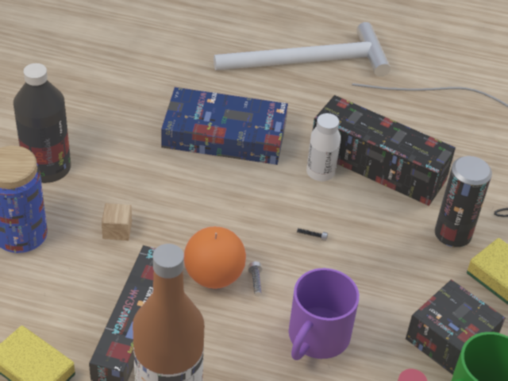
Quick one: depth of the box @ (118, 326)? Round it. -> 1.3 metres.
Quick one: depth of the cube @ (117, 221)? Round it. -> 1.4 metres.
Quick one: depth of pixel (175, 275)? Round it. -> 1.0 metres.
Quick one: depth of the can @ (463, 201)? Round it. -> 1.4 metres.
